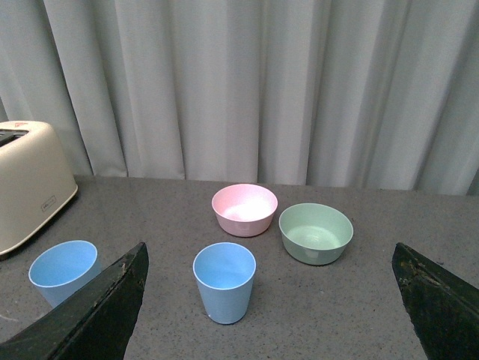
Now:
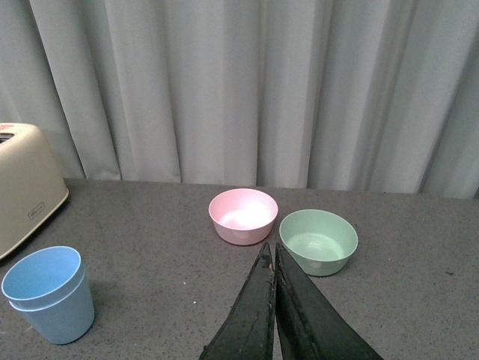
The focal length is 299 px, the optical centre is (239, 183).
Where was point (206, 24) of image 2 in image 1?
[210, 27]
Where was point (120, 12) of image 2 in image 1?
[129, 16]
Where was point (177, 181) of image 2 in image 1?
[181, 177]
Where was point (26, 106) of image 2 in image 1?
[38, 105]
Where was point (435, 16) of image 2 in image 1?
[426, 21]
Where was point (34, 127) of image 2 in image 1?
[46, 125]
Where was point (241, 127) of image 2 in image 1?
[243, 126]
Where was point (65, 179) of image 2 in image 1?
[74, 175]
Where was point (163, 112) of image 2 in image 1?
[169, 111]
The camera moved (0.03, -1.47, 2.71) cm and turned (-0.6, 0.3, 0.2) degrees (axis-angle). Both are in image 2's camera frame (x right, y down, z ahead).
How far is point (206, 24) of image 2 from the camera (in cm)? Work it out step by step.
Match in image 1: (210, 27)
Lens distortion: small
With the camera's turn undone = (210, 27) rotated by (0.6, -0.3, -0.2) degrees = (208, 23)
Shift in x = 208 - 206 = 2 px, too small to triangulate
Depth ≈ 49.9 cm
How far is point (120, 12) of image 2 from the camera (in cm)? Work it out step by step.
Match in image 1: (129, 16)
Lens distortion: small
With the camera's turn undone = (129, 16) rotated by (0.6, -0.3, -0.2) degrees = (126, 12)
Shift in x = 126 - 120 = 6 px, too small to triangulate
Depth ≈ 48.3 cm
